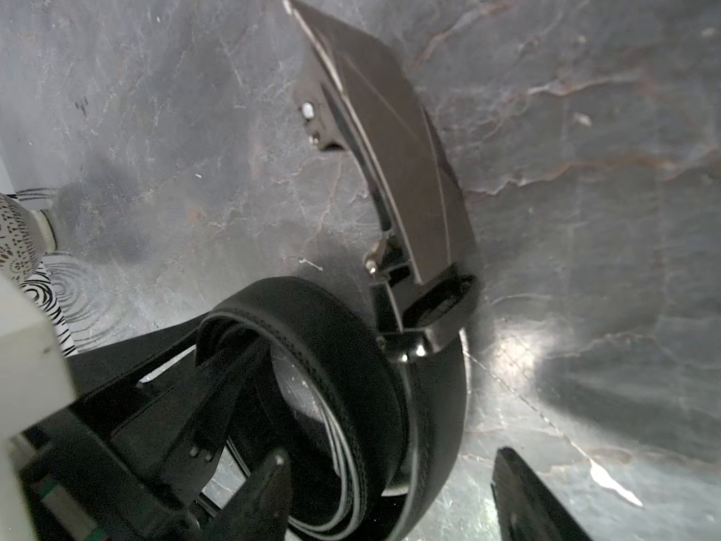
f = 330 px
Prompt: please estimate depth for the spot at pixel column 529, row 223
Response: 0.093 meters

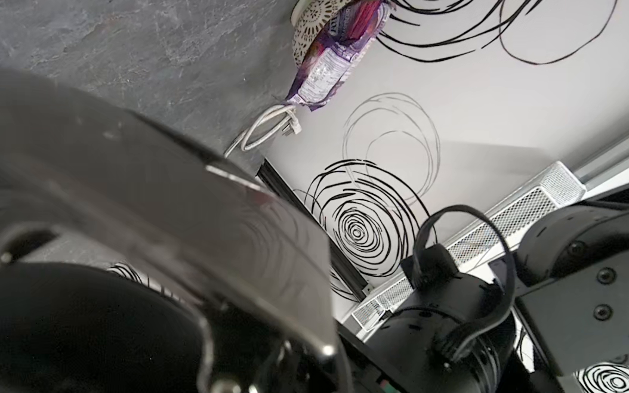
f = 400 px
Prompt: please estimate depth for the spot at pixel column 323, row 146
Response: 0.730 meters

